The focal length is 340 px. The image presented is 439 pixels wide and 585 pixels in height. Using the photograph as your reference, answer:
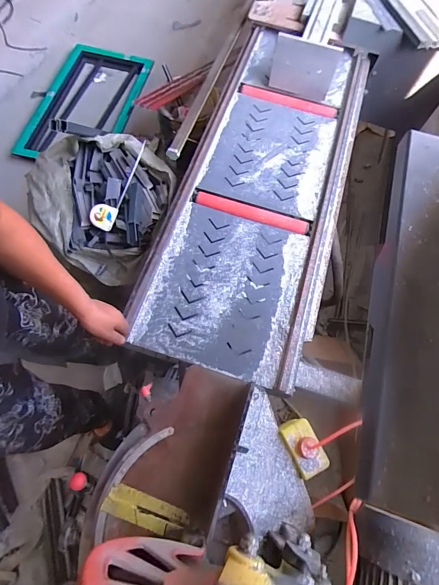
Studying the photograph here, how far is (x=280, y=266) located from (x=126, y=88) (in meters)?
1.855

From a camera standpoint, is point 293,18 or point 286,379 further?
point 293,18

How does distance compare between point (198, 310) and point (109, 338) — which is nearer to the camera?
point (109, 338)

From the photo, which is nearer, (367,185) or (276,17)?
(276,17)

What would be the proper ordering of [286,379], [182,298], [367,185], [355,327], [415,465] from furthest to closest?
[367,185], [355,327], [182,298], [286,379], [415,465]

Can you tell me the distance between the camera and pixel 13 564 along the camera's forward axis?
1.112 metres

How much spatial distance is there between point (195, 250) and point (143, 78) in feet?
5.711

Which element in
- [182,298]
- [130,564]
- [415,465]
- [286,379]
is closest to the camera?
[415,465]

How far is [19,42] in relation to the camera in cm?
214.7

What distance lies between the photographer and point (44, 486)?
1.215m

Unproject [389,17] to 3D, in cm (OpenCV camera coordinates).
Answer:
(53.5, -86.3, 106.0)

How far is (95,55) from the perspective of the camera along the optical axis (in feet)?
6.835

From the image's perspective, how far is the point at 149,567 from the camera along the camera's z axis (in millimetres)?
369

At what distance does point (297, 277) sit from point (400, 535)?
518 mm

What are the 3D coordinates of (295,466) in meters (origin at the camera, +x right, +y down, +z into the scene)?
(0.150, 0.345, 0.667)

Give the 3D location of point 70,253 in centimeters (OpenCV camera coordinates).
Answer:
(-40.7, -10.6, 92.4)

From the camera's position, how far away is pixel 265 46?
1175 mm

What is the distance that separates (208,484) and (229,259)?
1.611 feet

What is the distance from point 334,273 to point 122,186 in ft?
2.517

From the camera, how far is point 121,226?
3.141 feet

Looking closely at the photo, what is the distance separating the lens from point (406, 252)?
0.300 m

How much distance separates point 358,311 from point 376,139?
3.496 ft

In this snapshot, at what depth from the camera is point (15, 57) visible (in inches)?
84.49
